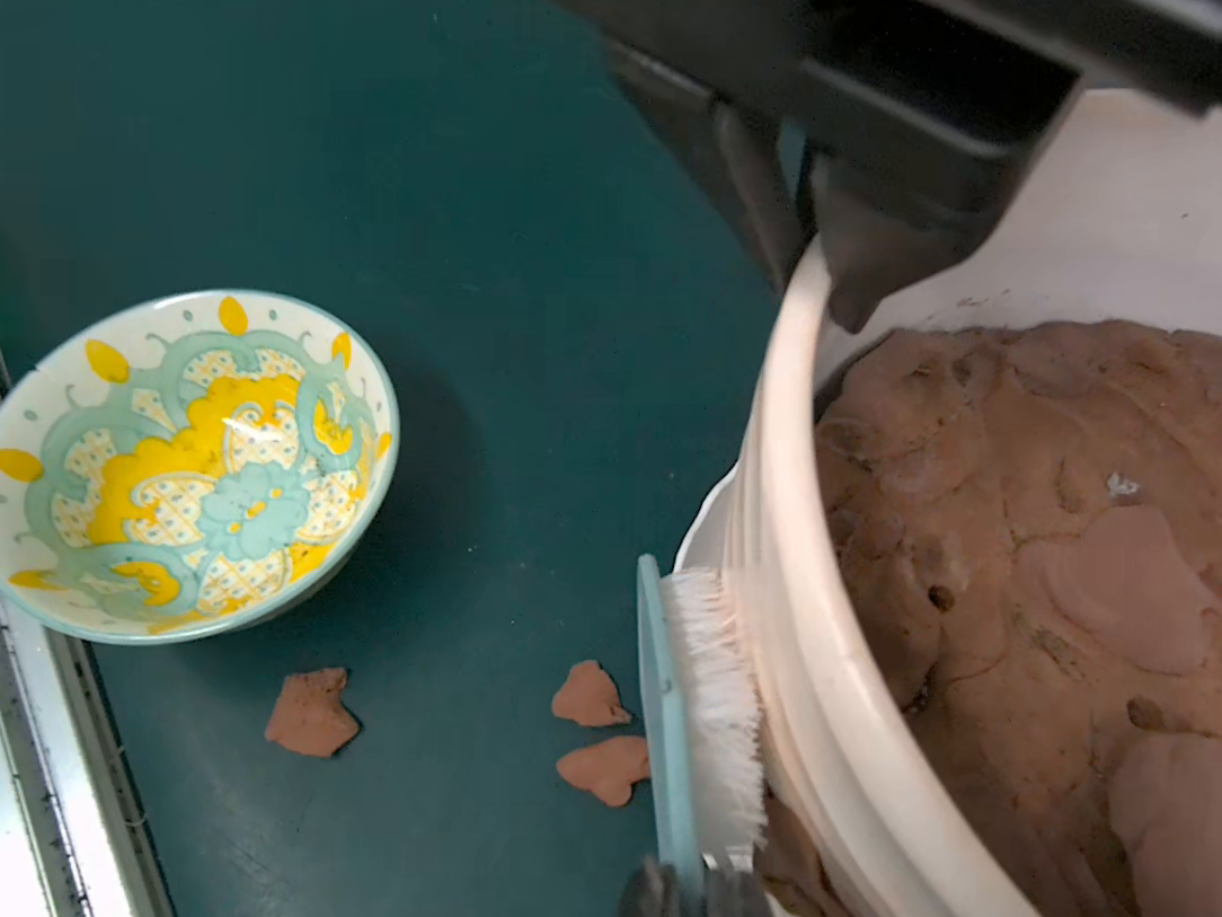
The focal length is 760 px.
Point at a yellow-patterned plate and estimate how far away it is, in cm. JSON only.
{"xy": [184, 458], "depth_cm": 29.7}
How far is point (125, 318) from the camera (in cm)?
27.5
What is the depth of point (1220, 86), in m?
0.066
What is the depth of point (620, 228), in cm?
39.3
